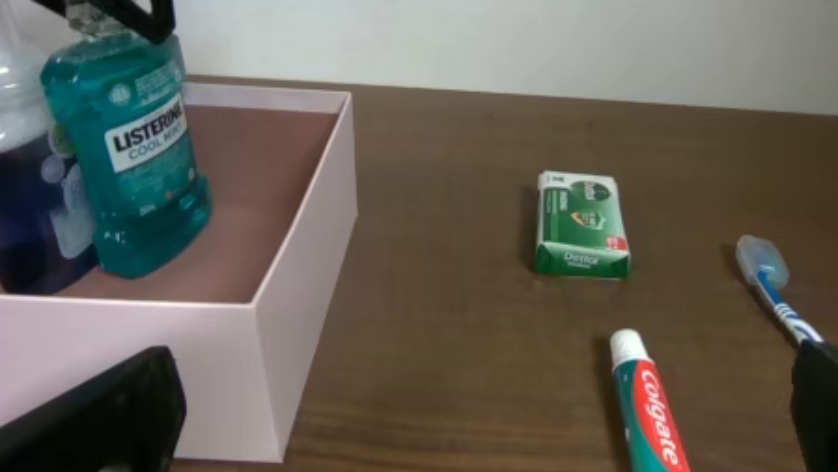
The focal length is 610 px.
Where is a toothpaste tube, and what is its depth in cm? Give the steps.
Location: (654, 443)
Edges: (624, 423), (668, 409)
Apparent size = sqrt((668 - 624)^2 + (423 - 409)^2) = 46 px
Actual size ≈ 2.1 cm
Distance = focal length * actual size / apparent size = 610 * 2.1 / 46 = 27.8 cm
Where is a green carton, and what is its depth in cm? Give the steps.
Location: (583, 250)
Edges: (539, 223), (623, 226)
Apparent size = sqrt((623 - 539)^2 + (226 - 223)^2) = 84 px
Actual size ≈ 5.3 cm
Distance = focal length * actual size / apparent size = 610 * 5.3 / 84 = 38.5 cm
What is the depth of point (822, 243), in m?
0.427
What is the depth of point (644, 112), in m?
0.606
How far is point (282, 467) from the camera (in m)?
0.256
